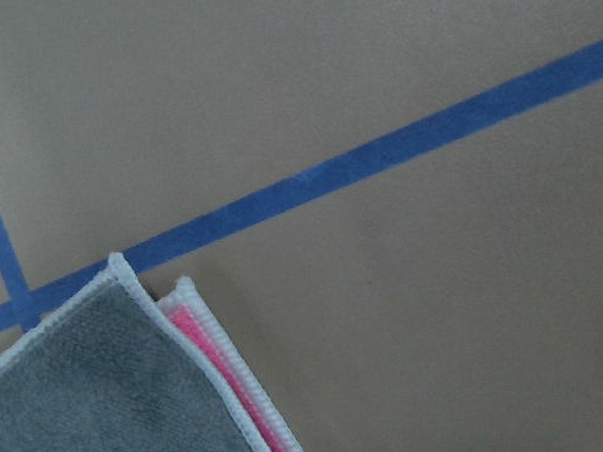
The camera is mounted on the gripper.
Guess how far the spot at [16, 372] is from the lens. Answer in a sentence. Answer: The depth of the spot at [16, 372] is 20 centimetres.
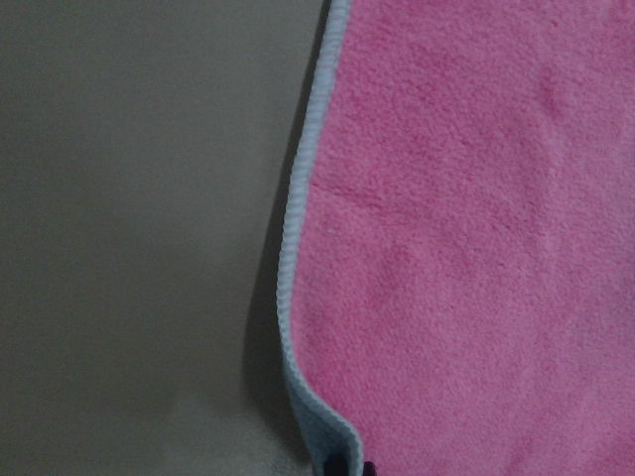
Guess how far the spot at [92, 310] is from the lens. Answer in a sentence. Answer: The depth of the spot at [92, 310] is 13 centimetres.
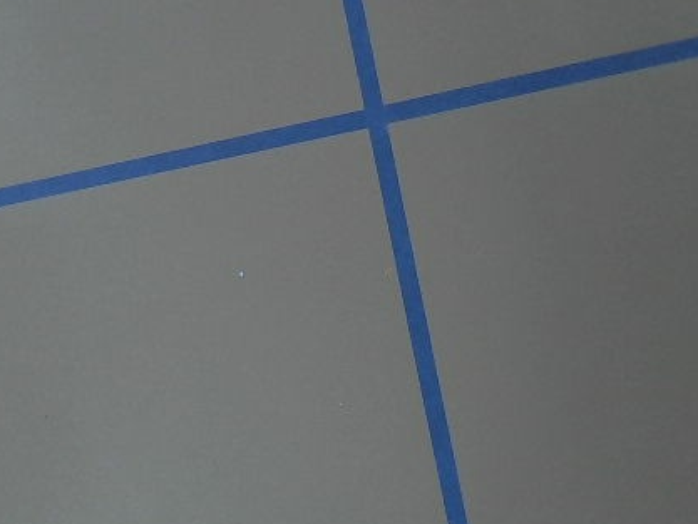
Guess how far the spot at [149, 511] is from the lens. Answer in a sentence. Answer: The depth of the spot at [149, 511] is 42 centimetres.
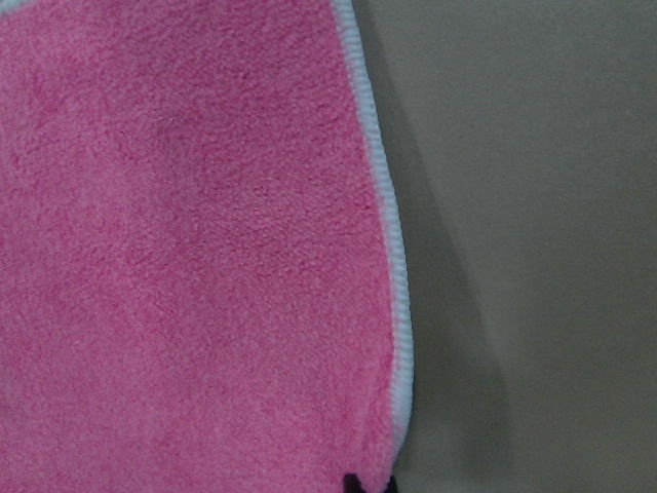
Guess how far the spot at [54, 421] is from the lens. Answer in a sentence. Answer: The depth of the spot at [54, 421] is 21 centimetres.
